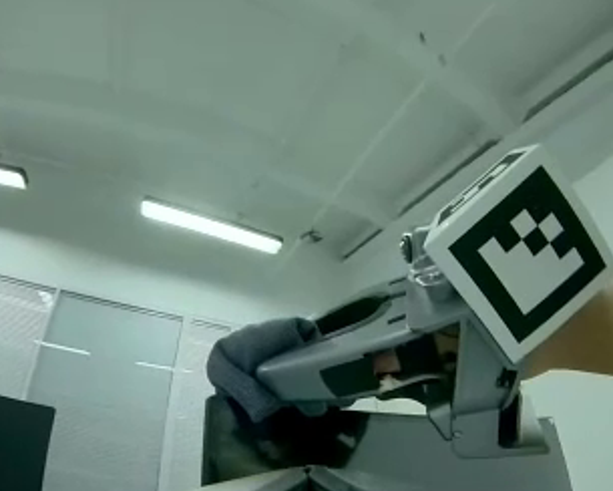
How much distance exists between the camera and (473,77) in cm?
212.8

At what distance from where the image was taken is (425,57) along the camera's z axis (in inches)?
73.95

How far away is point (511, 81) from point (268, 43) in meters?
1.839

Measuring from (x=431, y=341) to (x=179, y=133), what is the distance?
8.965ft

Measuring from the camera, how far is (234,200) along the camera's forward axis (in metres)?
3.206

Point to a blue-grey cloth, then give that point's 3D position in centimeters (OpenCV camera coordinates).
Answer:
(250, 367), at (-3.5, 7.3, 17.2)

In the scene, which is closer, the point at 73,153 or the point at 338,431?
the point at 338,431

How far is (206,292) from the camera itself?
2.878 meters

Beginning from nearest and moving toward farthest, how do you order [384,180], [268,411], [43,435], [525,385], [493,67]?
[268,411]
[43,435]
[525,385]
[493,67]
[384,180]

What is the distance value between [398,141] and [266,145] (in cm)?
116.3

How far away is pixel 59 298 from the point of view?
2.161 meters

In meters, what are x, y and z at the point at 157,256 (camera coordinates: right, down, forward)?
(-1.462, 0.065, 2.840)

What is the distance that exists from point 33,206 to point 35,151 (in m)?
0.578

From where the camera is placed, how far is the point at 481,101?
2.085m

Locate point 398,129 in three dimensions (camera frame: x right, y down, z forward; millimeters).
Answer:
(785, -1015, 2601)

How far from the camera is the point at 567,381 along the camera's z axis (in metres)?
1.196

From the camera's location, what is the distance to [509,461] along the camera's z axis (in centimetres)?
25.4

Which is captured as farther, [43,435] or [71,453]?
[71,453]
